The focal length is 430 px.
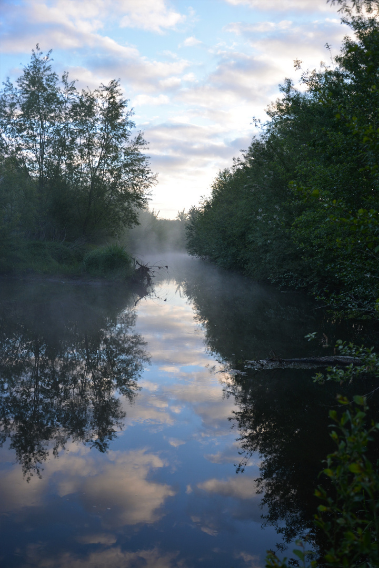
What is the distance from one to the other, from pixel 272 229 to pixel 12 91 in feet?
64.7

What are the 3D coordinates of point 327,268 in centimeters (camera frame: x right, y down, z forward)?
(321, -36, 994)

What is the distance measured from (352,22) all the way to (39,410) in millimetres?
11422

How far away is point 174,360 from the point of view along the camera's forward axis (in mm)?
9422

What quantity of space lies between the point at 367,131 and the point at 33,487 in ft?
15.3

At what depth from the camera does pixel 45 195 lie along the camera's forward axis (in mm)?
28156

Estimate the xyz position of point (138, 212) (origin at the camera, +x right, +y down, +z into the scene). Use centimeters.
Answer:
(-393, -547, 3278)

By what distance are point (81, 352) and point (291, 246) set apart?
13.6 metres

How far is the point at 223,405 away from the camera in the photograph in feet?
22.3

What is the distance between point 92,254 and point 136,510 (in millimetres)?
22336

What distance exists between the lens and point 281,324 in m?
13.9

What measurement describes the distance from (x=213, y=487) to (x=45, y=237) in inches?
1069

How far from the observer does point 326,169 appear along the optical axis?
11070 millimetres

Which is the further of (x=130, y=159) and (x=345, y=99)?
(x=130, y=159)

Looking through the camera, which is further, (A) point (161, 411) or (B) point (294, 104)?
(B) point (294, 104)

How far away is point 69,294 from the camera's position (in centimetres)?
1927

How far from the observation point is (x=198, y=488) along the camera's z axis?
4449 mm

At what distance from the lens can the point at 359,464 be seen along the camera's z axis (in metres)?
1.74

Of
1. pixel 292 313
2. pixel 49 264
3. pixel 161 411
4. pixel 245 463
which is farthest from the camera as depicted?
pixel 49 264

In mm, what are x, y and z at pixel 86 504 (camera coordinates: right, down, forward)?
(-980, 2098, 4074)

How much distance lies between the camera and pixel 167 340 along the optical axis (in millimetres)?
11359

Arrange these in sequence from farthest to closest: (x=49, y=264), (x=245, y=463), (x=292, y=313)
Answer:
(x=49, y=264) → (x=292, y=313) → (x=245, y=463)

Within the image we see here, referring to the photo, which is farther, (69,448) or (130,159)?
(130,159)
